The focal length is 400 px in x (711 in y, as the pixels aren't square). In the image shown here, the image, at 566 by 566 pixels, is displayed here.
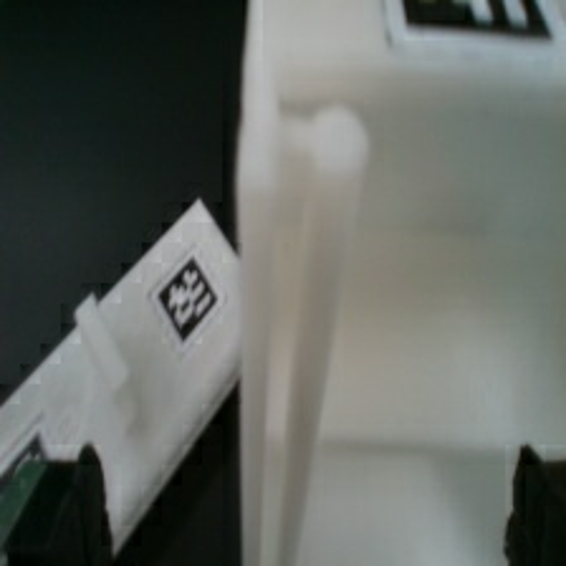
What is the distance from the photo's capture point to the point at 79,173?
22.2 centimetres

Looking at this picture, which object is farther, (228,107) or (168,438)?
(228,107)

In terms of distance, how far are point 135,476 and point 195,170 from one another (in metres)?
0.108

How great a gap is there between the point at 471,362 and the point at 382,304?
2.4cm

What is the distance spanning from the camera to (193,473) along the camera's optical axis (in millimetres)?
165

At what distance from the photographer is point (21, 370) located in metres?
0.177

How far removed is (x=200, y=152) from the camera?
0.234m

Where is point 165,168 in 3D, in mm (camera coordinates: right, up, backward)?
(-69, 35, -227)

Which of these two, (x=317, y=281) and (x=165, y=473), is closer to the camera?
(x=317, y=281)

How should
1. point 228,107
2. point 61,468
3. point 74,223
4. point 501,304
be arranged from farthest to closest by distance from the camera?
point 228,107 → point 74,223 → point 501,304 → point 61,468

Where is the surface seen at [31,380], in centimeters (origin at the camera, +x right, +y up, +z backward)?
(-10.4, -2.3, -16.4)

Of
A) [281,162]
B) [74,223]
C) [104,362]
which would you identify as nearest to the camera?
[281,162]

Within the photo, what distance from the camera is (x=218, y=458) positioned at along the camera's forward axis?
169 millimetres

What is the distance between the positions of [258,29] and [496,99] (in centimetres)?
3.0

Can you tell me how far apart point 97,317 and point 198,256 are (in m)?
0.049

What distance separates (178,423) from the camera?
0.162m

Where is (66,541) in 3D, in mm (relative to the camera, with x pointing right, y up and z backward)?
(-37, -25, -67)

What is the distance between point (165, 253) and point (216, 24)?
0.131 meters

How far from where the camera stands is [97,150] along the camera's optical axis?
0.229 meters

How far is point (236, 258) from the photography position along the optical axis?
19.2cm

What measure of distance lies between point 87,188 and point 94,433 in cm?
9.3

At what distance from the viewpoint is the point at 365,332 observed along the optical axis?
0.106 metres

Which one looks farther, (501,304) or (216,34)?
(216,34)
